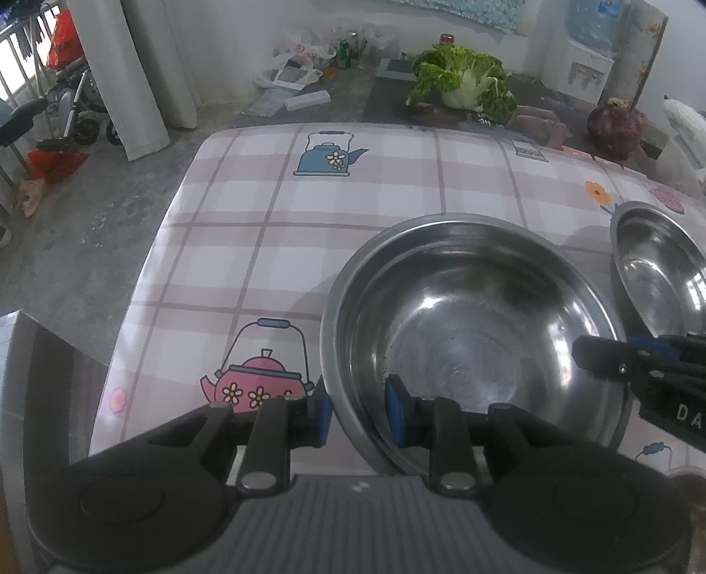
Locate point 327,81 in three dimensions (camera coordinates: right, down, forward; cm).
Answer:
(-12.2, -96.7, 137.3)

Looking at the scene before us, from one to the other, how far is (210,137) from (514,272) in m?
0.35

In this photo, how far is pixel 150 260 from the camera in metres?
0.26

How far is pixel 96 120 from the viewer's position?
137.6 cm

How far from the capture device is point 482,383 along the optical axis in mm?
172

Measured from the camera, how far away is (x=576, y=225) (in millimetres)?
262

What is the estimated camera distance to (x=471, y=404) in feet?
0.55

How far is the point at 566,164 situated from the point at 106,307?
1.09 m

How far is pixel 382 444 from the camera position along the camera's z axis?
12.1 cm

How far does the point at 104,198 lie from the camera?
3.467 feet

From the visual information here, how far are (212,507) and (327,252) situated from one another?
213mm

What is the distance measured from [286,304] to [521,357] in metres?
0.16

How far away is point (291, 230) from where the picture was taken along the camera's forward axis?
0.26 m

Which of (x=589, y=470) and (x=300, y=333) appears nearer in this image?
(x=589, y=470)

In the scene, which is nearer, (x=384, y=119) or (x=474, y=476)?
(x=474, y=476)

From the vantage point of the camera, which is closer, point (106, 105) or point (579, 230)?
point (579, 230)

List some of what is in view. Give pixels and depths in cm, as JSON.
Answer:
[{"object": "checked worktop", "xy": [274, 249], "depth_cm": 25.5}, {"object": "steel bowl", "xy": [474, 329], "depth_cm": 18.5}]

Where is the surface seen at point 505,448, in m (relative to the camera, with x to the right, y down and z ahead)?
(0.036, 0.038, 0.068)
